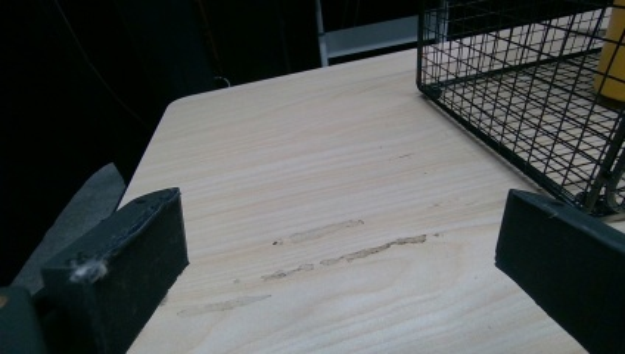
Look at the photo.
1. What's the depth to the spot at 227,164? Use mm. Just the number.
289
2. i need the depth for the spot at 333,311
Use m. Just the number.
0.158
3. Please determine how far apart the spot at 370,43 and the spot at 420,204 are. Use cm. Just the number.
198.3
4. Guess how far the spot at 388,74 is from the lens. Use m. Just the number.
0.405
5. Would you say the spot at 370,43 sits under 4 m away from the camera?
yes
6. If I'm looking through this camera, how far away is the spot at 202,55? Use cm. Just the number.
139.6
